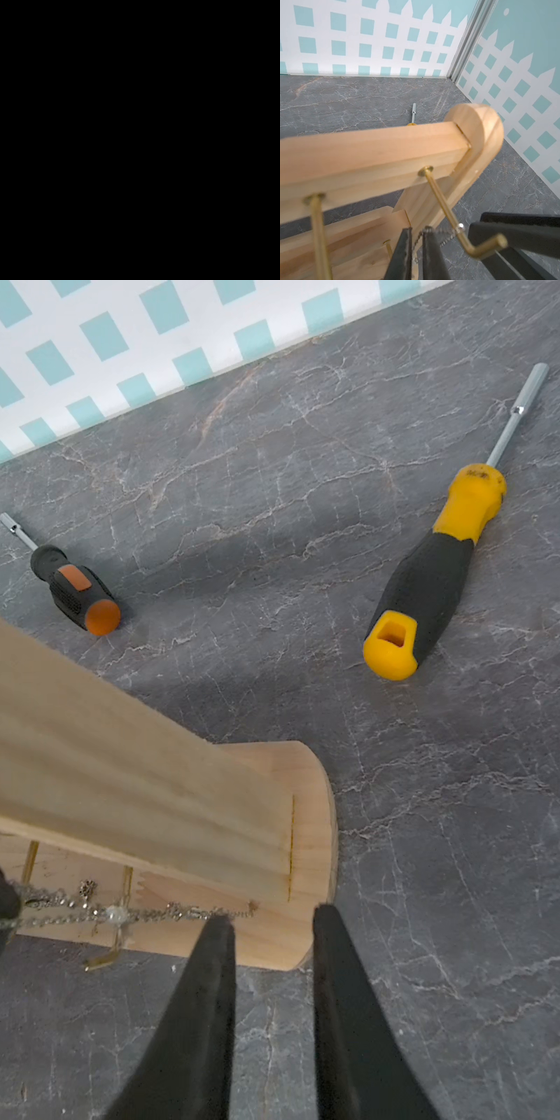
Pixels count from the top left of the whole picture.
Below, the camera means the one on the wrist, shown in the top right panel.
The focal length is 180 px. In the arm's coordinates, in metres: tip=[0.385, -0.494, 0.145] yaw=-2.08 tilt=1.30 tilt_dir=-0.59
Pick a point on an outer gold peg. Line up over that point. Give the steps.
Outer gold peg: pixel (445, 209)
Where the gripper would land: (416, 240)
Gap right in the picture ≈ -0.003 m
Gap up in the picture ≈ -0.005 m (measured in the arm's xy plane; from this camera angle, the point appears above the landing spot)
Picture right, in the arm's axes = (cos(yaw), sin(yaw)) = (cos(-2.08), sin(-2.08)) = (-0.487, -0.873)
Picture up, in the arm's axes = (-sin(yaw), cos(yaw)) = (0.873, -0.487)
Move = gap right × picture right + gap up × picture up = -0.003 × (-0.487, -0.873) + (-0.005) × (0.873, -0.487) = (-0.003, 0.005) m
New position = tip + move = (0.385, -0.494) + (-0.003, 0.005) = (0.382, -0.489) m
Length of the move = √((-0.003)² + 0.005²) = 0.006 m
Already lined up (within 0.02 m)? 0.006 < 0.02, so yes
